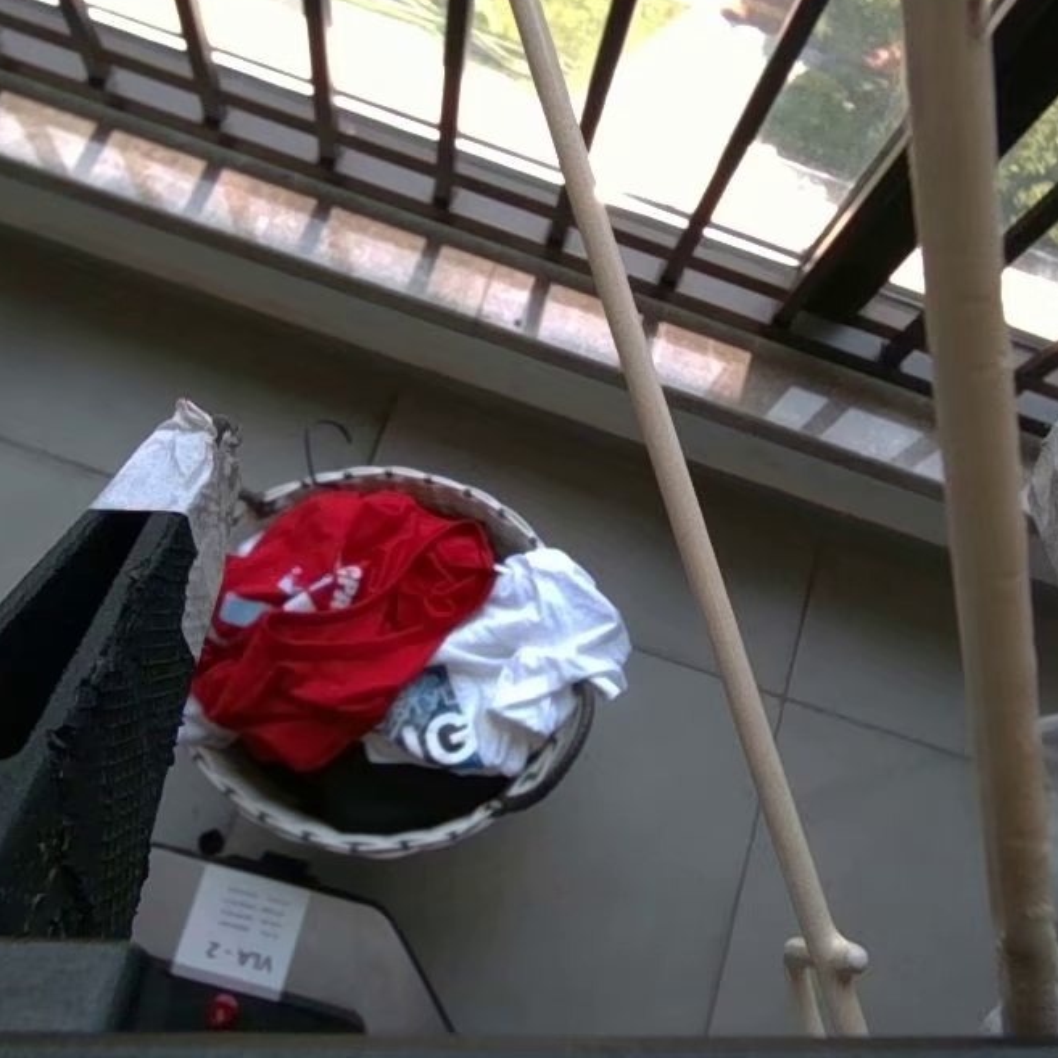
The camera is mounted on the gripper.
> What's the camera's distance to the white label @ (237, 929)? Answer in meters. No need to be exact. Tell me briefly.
Somewhere near 0.94 m.
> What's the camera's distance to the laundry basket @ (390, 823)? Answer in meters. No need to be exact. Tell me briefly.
Somewhere near 0.93 m.
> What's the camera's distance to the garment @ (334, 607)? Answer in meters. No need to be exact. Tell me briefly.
Somewhere near 0.88 m.
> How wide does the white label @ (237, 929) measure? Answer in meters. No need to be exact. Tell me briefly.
The white label @ (237, 929): about 0.10 m.
